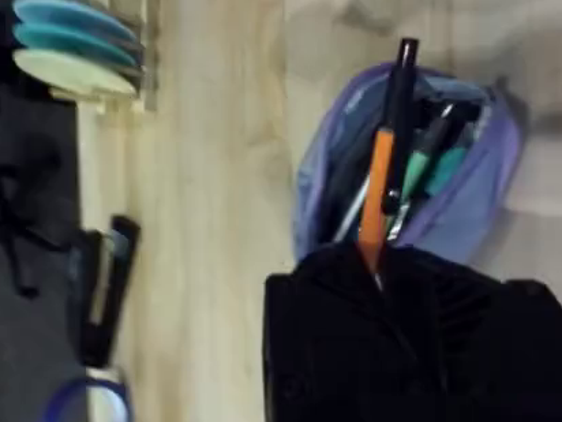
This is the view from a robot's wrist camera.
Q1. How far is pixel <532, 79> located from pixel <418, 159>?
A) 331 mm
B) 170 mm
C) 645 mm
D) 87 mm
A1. D)

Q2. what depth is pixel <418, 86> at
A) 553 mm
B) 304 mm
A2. B)

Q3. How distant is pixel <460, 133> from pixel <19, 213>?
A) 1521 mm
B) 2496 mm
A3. B)

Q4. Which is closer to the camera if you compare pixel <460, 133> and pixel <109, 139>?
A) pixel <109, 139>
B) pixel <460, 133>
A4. B)

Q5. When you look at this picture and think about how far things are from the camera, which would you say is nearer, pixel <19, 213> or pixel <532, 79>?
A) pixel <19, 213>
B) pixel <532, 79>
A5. B)

